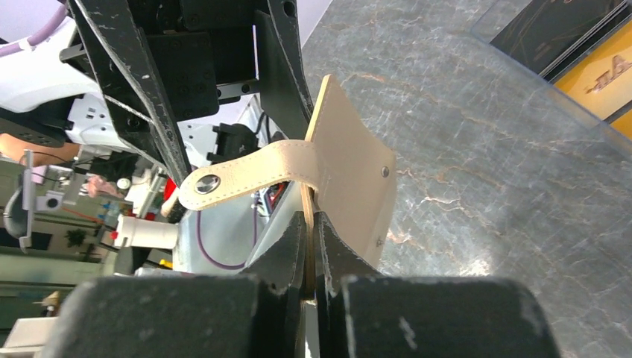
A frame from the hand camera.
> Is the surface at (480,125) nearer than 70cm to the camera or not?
yep
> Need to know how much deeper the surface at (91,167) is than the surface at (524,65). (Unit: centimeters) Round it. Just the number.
51
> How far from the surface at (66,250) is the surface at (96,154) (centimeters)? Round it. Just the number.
529
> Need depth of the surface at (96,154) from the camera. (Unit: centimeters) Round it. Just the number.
77
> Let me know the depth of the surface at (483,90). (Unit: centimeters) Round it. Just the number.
35
